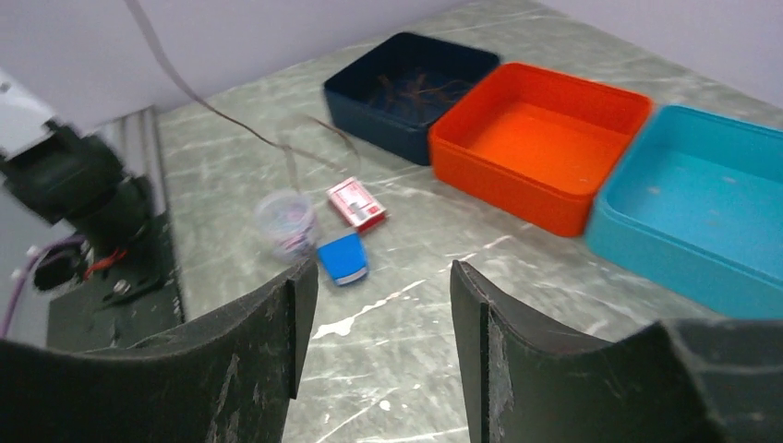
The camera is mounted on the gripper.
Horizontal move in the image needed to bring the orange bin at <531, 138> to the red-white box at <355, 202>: left.
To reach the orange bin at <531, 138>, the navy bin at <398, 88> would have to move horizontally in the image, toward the right.
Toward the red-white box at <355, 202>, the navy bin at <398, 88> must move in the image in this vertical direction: down.
